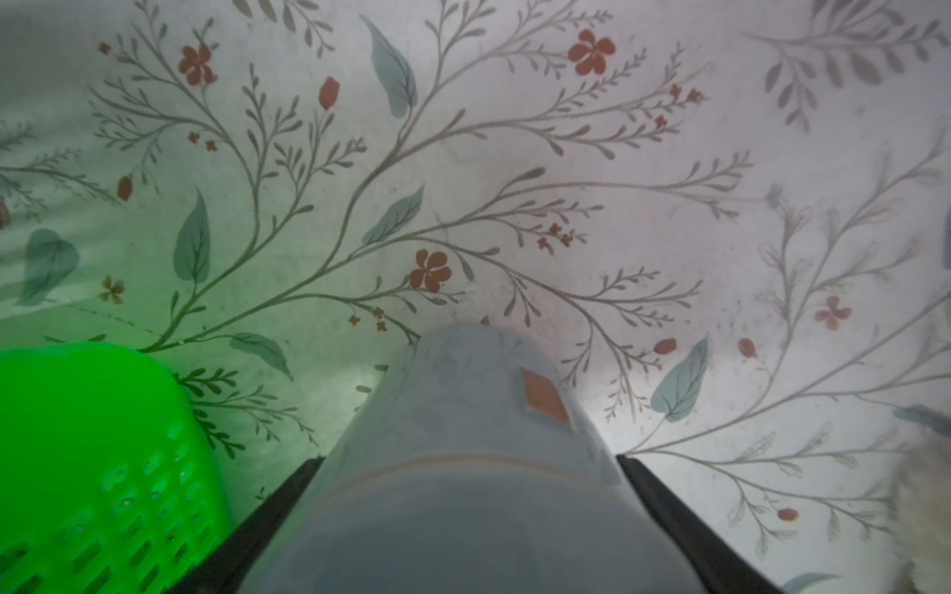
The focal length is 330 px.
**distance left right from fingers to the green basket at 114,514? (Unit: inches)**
For the green basket at 114,514: 3.9 in to the left.

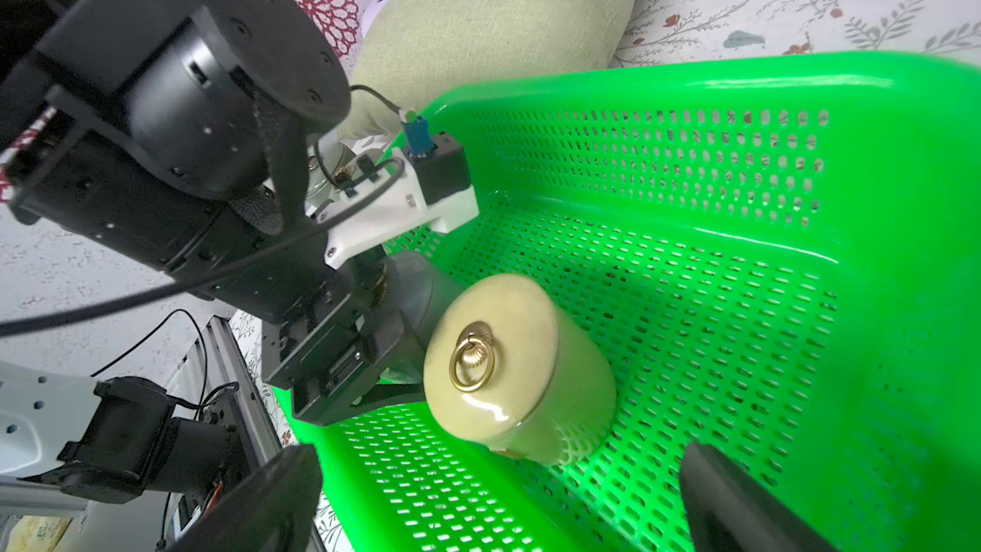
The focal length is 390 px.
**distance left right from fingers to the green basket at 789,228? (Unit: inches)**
For the green basket at 789,228: 6.2 in to the right.

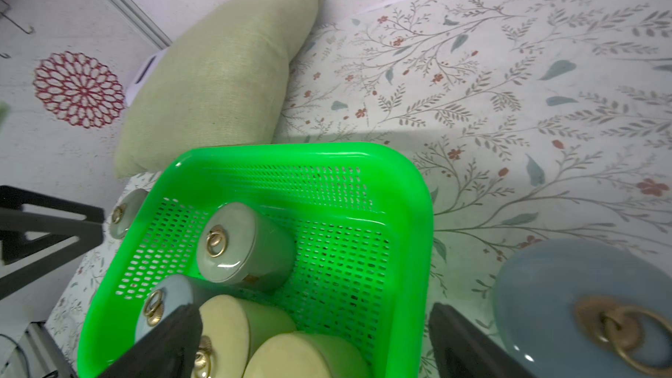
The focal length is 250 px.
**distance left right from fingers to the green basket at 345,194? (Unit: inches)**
For the green basket at 345,194: 1.3 in to the right.

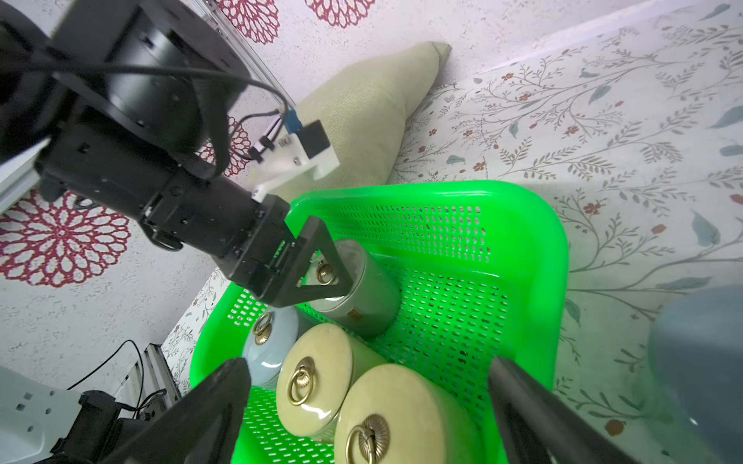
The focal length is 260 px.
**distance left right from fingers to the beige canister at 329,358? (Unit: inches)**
For the beige canister at 329,358: 1.3 in to the left.

